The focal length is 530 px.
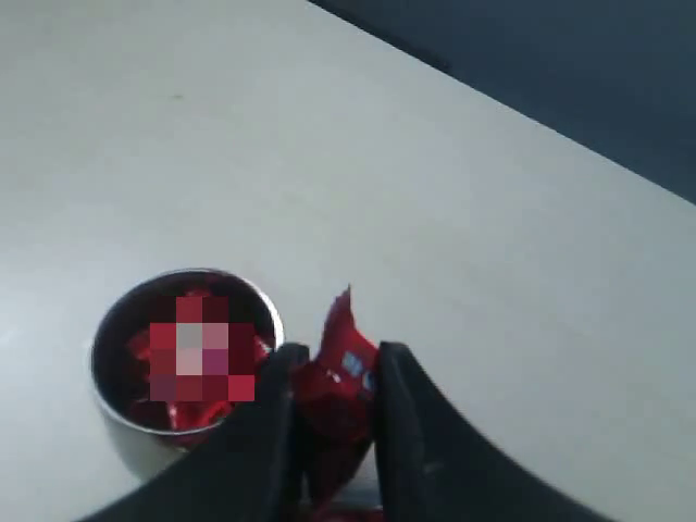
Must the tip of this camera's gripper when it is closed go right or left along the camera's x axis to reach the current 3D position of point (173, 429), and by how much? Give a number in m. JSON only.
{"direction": "left", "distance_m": 0.057}

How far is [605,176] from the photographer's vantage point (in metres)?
0.405

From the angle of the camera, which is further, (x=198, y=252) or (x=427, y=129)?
(x=427, y=129)

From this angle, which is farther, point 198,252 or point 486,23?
point 486,23

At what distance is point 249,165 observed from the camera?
381 millimetres

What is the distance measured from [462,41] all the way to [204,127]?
21.68 inches

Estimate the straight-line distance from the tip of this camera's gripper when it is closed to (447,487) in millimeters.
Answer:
56

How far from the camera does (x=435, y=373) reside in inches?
10.97

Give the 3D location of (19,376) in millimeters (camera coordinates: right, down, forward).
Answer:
(-157, 67, 260)

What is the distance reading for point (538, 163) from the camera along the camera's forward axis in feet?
1.341

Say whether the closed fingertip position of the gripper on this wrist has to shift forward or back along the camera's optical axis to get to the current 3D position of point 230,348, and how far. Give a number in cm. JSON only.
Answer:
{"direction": "forward", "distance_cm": 8.1}

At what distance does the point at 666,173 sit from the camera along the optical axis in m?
0.697

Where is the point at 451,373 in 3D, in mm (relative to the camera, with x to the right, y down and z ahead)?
(55, 71, 279)

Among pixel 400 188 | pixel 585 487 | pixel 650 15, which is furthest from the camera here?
pixel 650 15

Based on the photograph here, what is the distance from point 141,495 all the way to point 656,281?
347 millimetres

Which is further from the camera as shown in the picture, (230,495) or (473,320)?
(473,320)

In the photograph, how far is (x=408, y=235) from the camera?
345 millimetres

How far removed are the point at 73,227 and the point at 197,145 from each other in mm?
106

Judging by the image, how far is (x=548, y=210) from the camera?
0.373 meters

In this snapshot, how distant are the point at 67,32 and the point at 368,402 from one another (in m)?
0.518

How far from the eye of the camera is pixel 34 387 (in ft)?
0.841

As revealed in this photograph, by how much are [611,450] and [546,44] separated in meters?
0.613

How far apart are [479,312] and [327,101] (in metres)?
0.228

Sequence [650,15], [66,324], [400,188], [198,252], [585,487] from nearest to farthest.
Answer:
[585,487], [66,324], [198,252], [400,188], [650,15]

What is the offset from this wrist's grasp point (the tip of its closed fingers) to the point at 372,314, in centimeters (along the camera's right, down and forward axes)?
(1.5, 1.1, 18.0)

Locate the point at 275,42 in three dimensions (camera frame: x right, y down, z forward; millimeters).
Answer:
(-67, -184, 508)

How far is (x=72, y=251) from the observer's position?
1.031 feet
